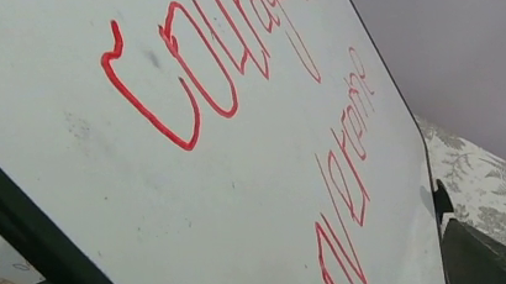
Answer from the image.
To be level with the board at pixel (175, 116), the gripper must still advance 0.02 m.
The off-center distance of the board from the gripper centerline is 0.04 m to the left.
